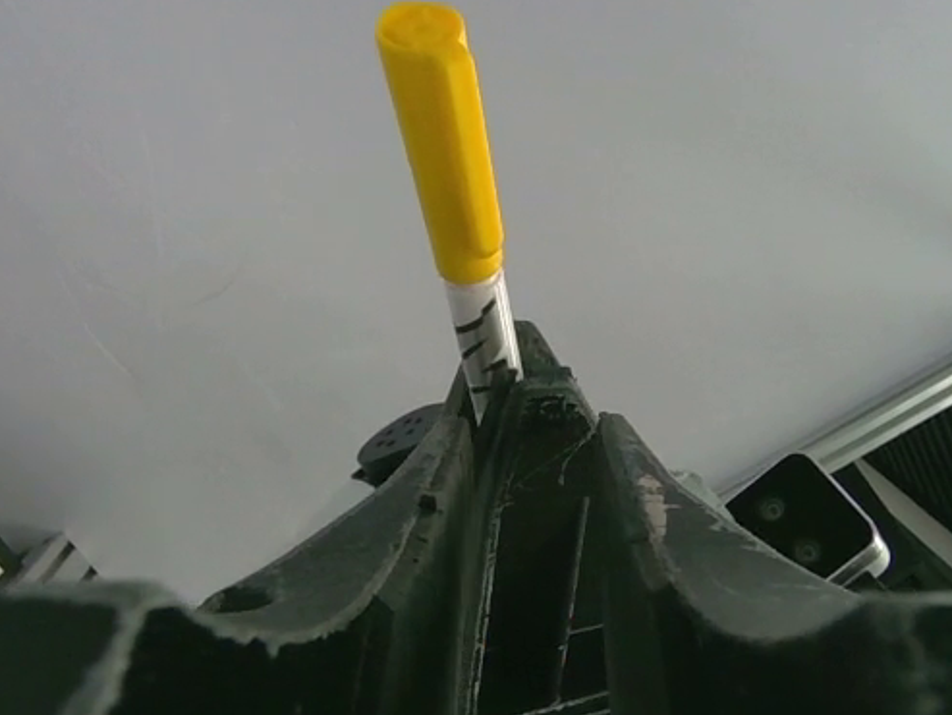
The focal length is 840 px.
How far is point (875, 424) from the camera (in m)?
0.787
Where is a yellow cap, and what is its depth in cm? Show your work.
Position in the image: (441, 134)
Edge pixels: (413, 3), (482, 280)
Span in the image = √((482 - 413)² + (280 - 3)²) = 285 px
Actual span ≈ 4.2 cm
Distance = focal length × actual span / span in the image = 840 × 4.2 / 285 = 12.4 cm
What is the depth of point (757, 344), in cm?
76.5
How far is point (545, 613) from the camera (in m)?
0.171
